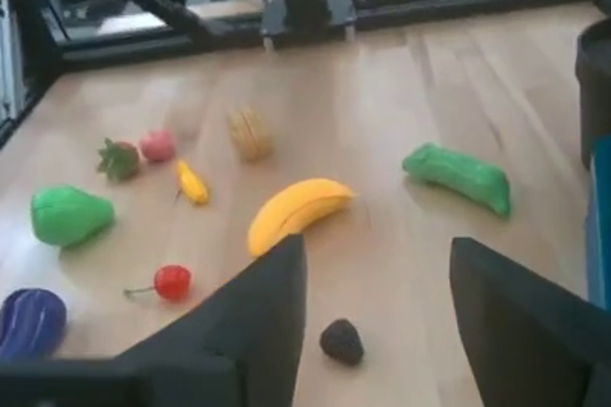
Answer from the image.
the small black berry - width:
1.1 in
